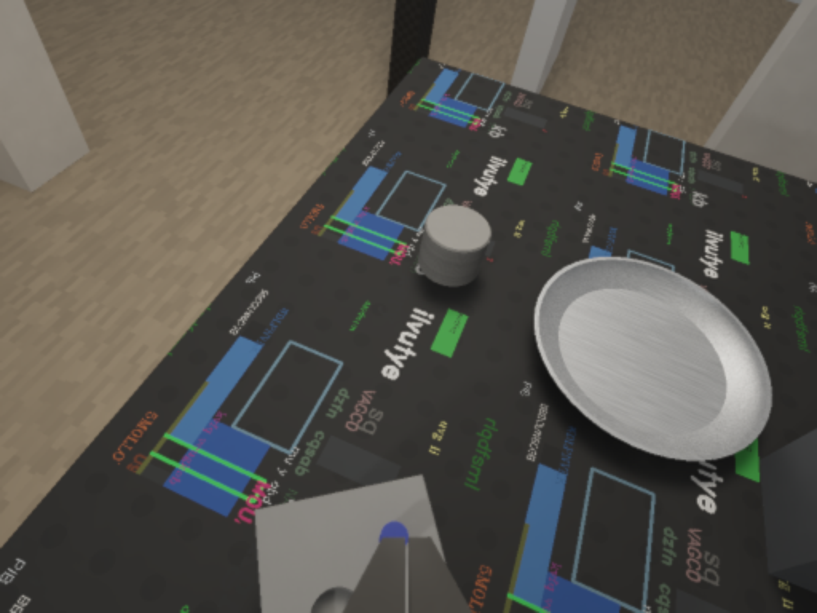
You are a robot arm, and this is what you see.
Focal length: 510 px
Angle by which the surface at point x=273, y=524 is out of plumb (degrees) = 90
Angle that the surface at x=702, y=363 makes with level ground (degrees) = 0
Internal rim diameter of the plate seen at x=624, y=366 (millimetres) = 147
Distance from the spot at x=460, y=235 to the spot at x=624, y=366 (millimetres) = 136
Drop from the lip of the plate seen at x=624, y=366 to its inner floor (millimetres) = 12
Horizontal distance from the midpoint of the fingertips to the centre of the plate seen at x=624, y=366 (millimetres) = 222
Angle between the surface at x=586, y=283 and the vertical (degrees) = 62
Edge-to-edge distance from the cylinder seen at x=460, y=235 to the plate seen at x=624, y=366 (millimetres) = 45
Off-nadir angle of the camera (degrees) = 38
